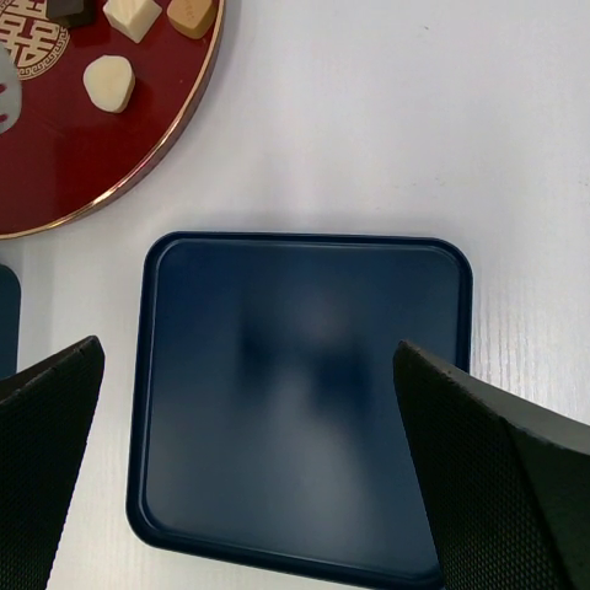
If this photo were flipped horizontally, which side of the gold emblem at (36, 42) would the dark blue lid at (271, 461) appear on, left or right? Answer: left
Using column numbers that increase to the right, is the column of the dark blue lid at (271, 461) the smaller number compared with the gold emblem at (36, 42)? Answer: no
